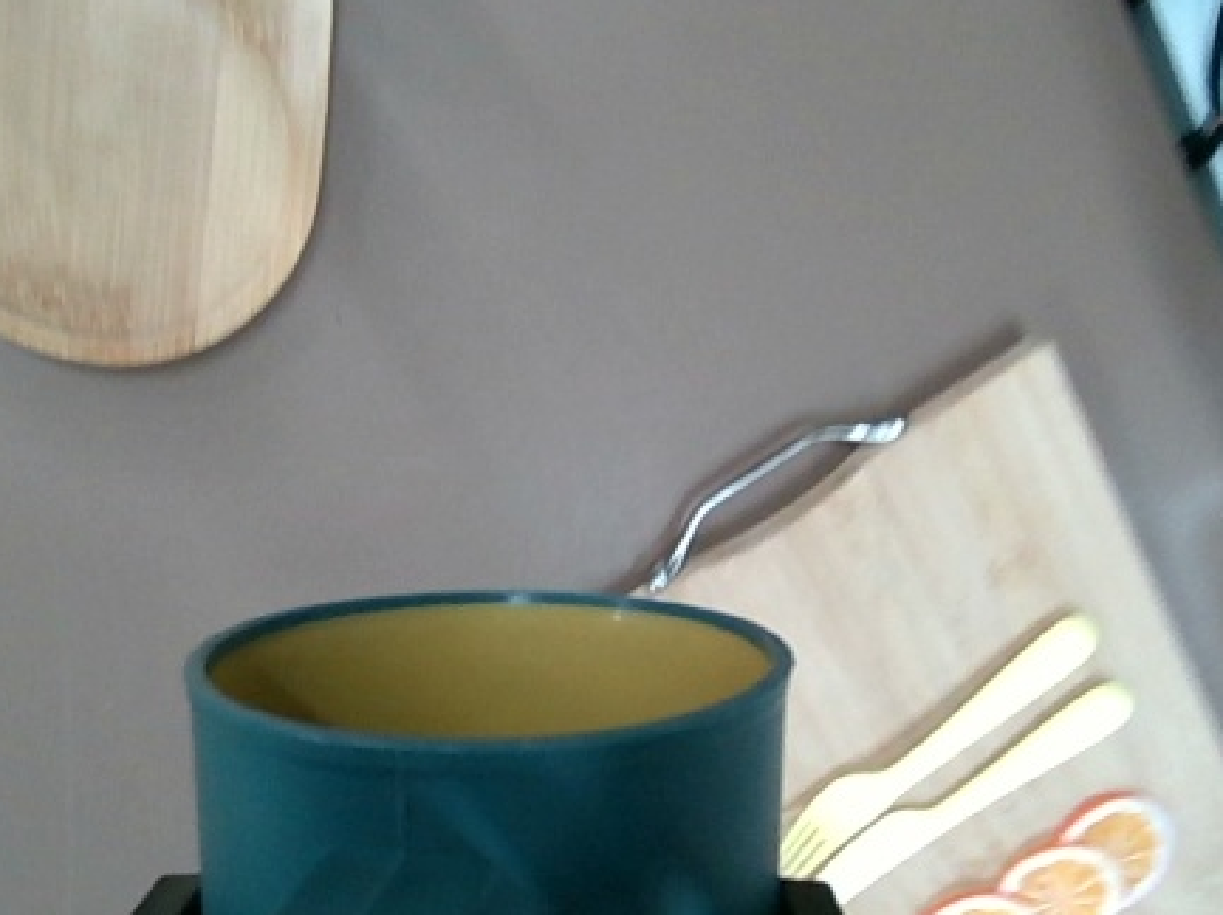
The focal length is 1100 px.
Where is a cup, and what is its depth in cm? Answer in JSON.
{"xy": [492, 806], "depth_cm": 10.7}
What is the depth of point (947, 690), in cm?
44.0
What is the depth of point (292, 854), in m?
0.113
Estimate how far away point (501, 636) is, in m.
0.171
